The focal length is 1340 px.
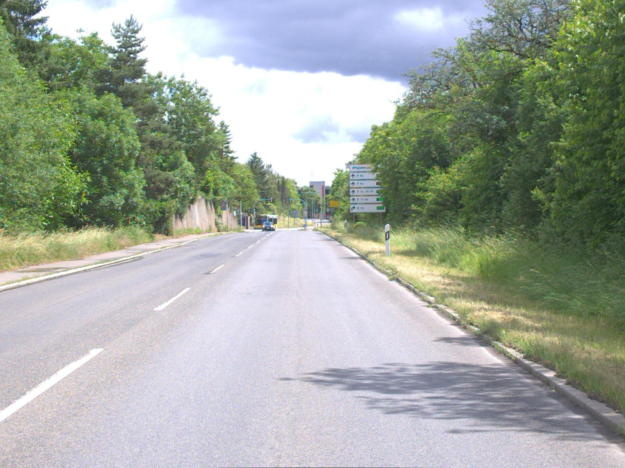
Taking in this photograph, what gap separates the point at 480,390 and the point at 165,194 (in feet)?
227

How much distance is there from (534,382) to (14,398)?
458 centimetres

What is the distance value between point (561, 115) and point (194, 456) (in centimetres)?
2805

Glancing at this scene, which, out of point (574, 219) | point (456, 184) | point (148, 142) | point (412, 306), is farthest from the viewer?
point (148, 142)

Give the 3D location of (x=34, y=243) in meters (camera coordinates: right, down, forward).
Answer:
(-8.70, 0.30, 41.91)

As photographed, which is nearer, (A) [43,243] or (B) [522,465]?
(B) [522,465]

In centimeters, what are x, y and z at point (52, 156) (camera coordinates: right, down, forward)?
(-897, -265, 4608)

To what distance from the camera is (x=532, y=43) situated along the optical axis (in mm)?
42903

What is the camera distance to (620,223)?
84.7 ft

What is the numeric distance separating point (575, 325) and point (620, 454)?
868 centimetres

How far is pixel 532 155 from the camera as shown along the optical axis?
39614mm

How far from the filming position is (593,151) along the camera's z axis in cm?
2710

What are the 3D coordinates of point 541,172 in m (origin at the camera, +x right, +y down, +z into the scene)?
(6.16, -1.64, 35.92)

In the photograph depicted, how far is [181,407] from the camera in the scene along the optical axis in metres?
10.6

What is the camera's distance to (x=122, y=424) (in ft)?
31.7

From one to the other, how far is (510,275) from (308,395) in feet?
52.7

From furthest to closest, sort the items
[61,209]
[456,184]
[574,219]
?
[456,184]
[61,209]
[574,219]

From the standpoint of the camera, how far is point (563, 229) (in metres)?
31.9

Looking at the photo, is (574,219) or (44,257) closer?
(574,219)

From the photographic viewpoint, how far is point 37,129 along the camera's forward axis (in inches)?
1672

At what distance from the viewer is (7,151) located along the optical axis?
40241mm

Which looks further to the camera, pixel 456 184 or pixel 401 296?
pixel 456 184

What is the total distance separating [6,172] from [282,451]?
33629 millimetres
